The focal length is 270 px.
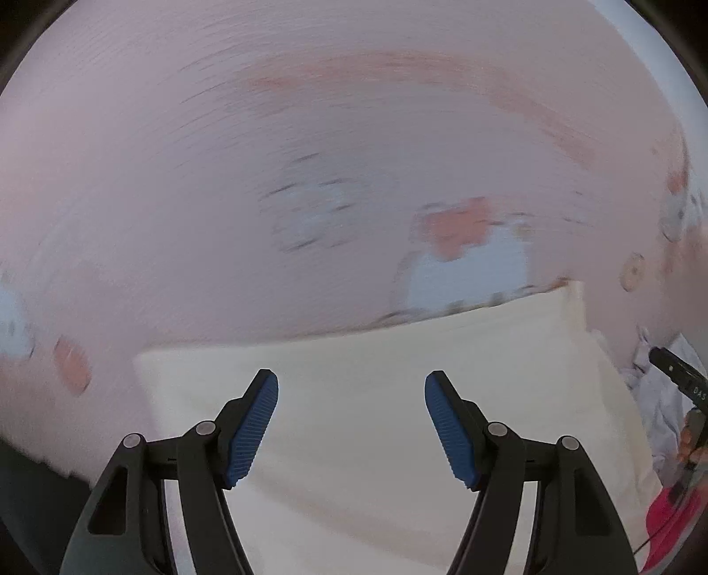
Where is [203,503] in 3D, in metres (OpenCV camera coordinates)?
(-0.034, 0.047, 0.042)

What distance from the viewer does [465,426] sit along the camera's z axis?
0.246 feet

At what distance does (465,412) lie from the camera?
82 millimetres

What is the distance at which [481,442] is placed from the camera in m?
0.068

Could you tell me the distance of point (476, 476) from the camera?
0.058 metres

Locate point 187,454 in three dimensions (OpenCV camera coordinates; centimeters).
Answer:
(-4.6, 4.4, 5.7)

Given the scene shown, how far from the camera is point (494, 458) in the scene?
0.060m

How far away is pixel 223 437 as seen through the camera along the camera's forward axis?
69 mm

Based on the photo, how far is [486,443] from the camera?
0.221 ft

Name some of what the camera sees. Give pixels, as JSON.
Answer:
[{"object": "folded cream garment", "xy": [376, 398]}, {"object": "pink cartoon-print bedspread", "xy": [310, 133]}]

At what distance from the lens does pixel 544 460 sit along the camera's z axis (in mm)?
59
